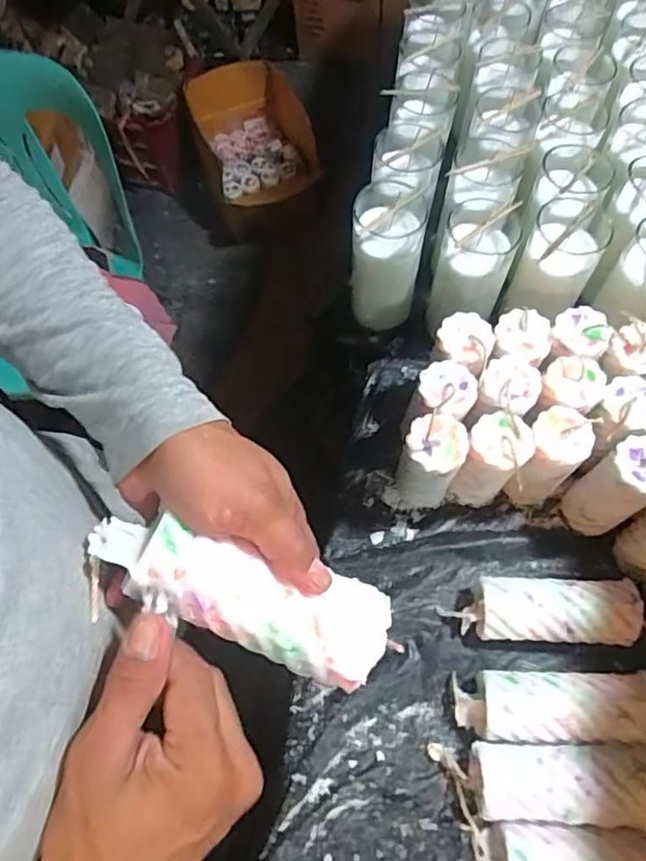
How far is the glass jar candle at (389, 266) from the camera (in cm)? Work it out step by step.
Edges: (390, 182), (381, 332)
Actual size ~ 16.3 cm
Size in the image = sqrt((390 - 381)**2 + (332 - 182)**2) = 150 px
Focal length ~ 600 px
Depth = focal length * actual size / size in the image = 600 * 16.3 / 150 = 65.2 cm
